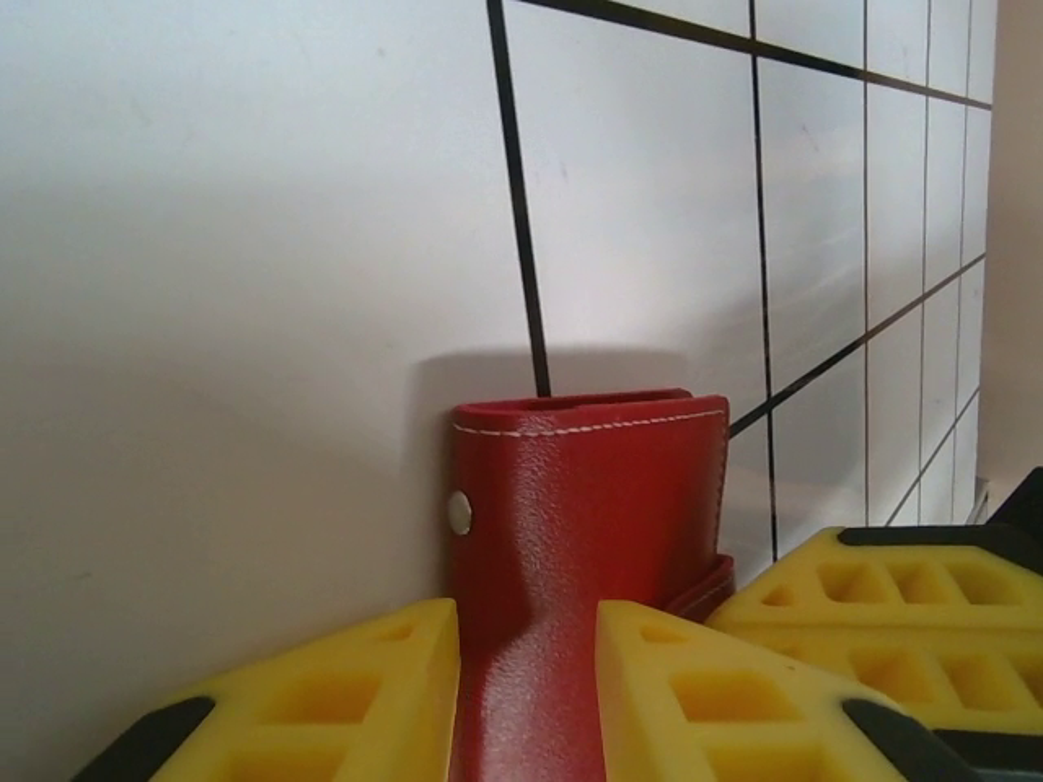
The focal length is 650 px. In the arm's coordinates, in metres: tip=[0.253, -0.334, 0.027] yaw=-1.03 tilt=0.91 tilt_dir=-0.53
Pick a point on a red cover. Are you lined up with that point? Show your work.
Red cover: pixel (592, 492)
Spot straight below the gripper: (494, 616)
Error right in the image ≈ 0.014 m
Error up in the image ≈ 0.018 m
Image right, in the arm's axes = (cos(yaw), sin(yaw)) = (cos(-1.03), sin(-1.03)) = (0.515, -0.857)
Image up, in the arm's axes = (-sin(yaw), cos(yaw)) = (0.857, 0.515)
Move = error right * image right + error up * image up = 0.014 * (0.515, -0.857) + 0.018 * (0.857, 0.515) = (0.023, -0.003) m
New position = tip + move = (0.253, -0.334) + (0.023, -0.003) = (0.276, -0.337) m
Length of the move = sqrt(0.023^2 + (-0.003)^2) = 0.023 m
Lined up (within 0.02 m)? 0.023 >= 0.02, so no
